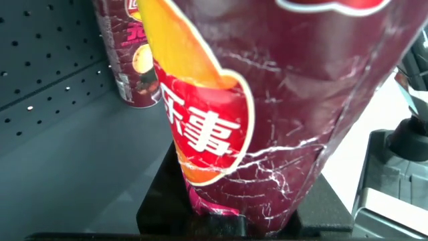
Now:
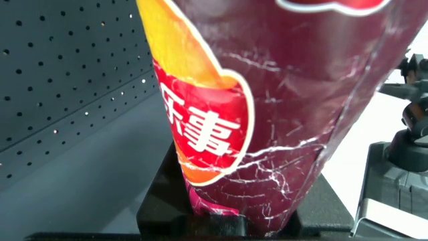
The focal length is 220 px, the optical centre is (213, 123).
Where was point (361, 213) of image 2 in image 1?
[360, 203]
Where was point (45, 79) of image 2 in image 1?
[10, 42]
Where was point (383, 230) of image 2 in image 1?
[382, 220]
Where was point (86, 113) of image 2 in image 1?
[67, 88]
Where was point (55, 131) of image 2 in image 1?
[29, 108]
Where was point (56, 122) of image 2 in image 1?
[28, 96]
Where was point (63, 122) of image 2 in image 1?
[38, 98]
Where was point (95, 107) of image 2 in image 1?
[77, 81]
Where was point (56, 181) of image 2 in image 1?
[31, 167]
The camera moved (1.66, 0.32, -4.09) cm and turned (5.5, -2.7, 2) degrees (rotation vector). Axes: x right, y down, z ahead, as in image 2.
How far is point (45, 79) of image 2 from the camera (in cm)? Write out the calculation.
Same point in image 1: (10, 42)
Lens distortion: small
Without the rotation = (10, 42) rotated by (-5.5, 2.7, -2) degrees = (31, 74)
Shift in x = 31 - 45 = -14 px
Pixels from centre = 31 - 213 = -182 px
Depth = (focal length * move right - pixels from centre * move ahead) / shift = (220 * 1.66 - (-182) * (-4.09)) / (-14) = (365.2 - 744.38) / (-14) = -379.18 / (-14) = 27.1 cm
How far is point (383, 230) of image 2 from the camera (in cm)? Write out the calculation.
Same point in image 1: (382, 220)
Lens distortion: small
Without the rotation = (382, 220) rotated by (-5.5, 2.7, -2) degrees = (412, 244)
Shift in x = 412 - 383 = 29 px
Pixels from centre = 412 - 213 = 199 px
Depth = (focal length * move right - pixels from centre * move ahead) / shift = (220 * 1.66 - 199 * (-4.09)) / 29 = (365.2 - (-813.91)) / 29 = 1179.11 / 29 = 40.7 cm
